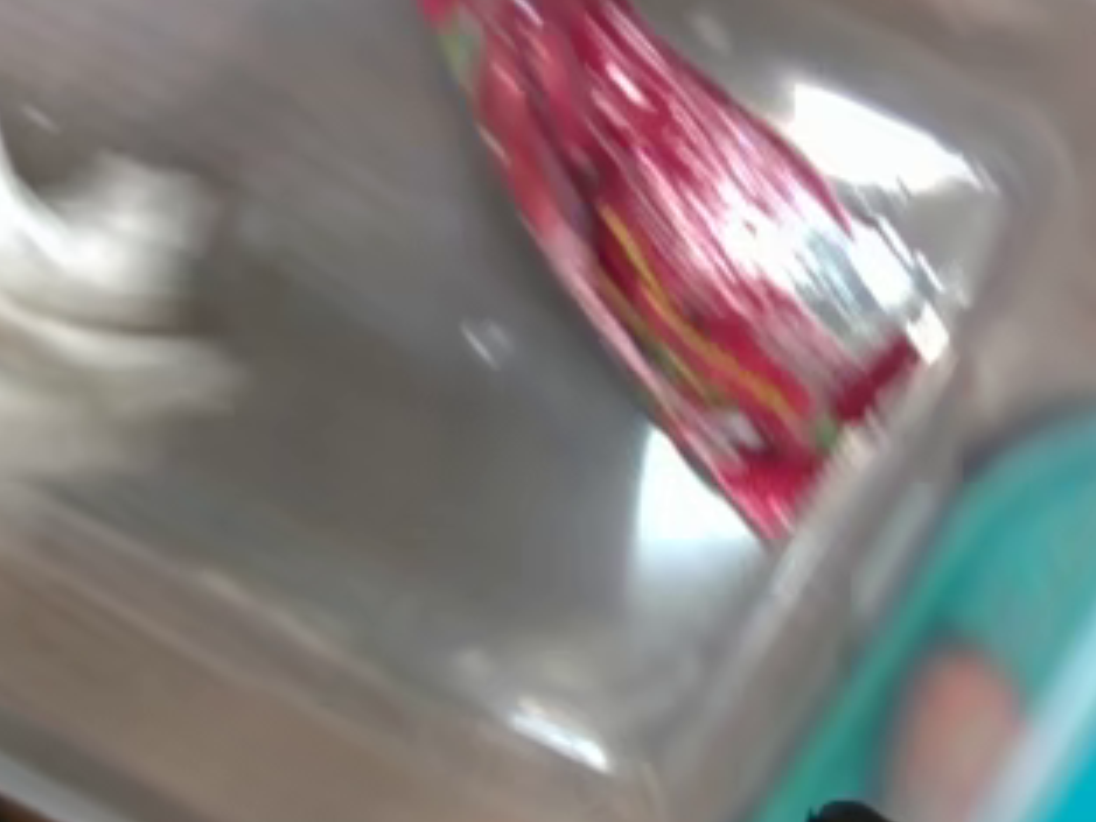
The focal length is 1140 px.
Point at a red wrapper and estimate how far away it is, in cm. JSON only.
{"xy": [747, 299], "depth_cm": 24.1}
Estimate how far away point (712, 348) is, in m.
0.239
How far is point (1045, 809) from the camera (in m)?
0.260
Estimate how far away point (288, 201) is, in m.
0.261
